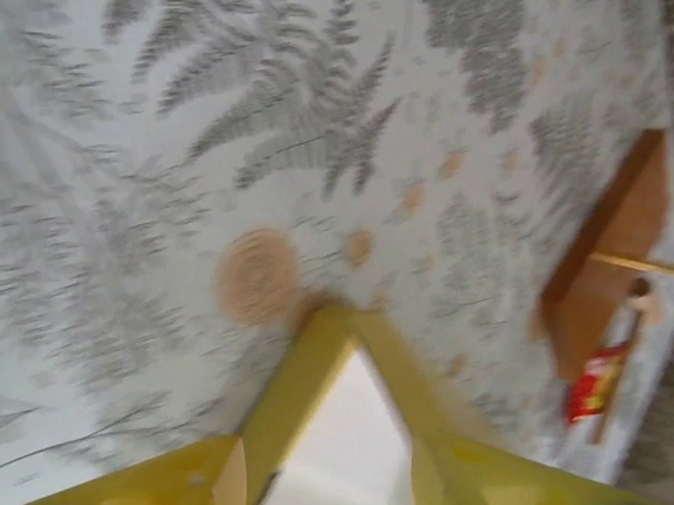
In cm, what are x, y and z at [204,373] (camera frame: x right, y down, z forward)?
(-5.2, 4.7, 20.3)

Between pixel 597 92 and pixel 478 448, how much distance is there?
38.8 cm

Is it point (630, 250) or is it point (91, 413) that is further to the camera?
point (630, 250)

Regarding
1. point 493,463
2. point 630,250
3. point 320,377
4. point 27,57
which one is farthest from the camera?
point 630,250

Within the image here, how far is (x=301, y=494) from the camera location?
0.26 meters

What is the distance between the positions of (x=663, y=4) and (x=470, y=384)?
14.24 inches

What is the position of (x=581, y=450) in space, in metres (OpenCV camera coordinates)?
(0.280, 0.227, 0.602)

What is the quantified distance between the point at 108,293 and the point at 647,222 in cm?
49.7

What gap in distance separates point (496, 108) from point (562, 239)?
0.16m

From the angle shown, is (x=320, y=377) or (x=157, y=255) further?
(x=320, y=377)

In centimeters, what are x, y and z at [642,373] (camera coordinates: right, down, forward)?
(41.4, 16.4, 71.9)

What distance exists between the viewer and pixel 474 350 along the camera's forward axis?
1.170 ft

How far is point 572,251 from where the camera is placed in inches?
16.71

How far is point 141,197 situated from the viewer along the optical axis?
16.9 cm

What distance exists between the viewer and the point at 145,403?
7.37 inches

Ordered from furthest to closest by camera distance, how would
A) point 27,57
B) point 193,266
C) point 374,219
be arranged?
point 374,219
point 193,266
point 27,57

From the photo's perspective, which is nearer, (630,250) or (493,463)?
(493,463)

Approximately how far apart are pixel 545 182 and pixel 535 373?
0.17m

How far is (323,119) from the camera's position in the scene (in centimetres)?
21.5

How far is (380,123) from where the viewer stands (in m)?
0.24

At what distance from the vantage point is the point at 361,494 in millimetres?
293

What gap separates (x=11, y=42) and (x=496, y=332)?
329 millimetres

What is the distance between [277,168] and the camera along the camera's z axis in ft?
0.67
